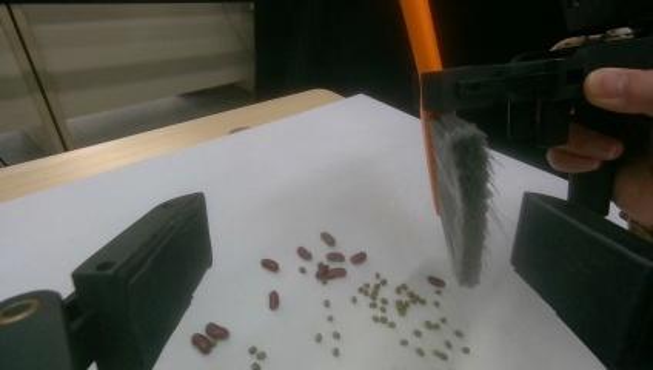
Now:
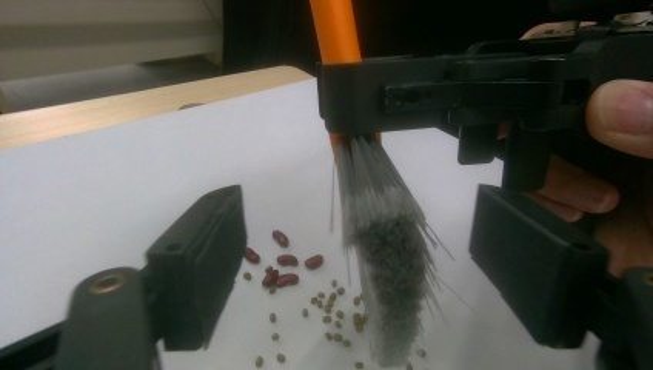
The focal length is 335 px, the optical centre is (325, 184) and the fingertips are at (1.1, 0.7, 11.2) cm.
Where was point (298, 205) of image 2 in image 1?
[341, 211]
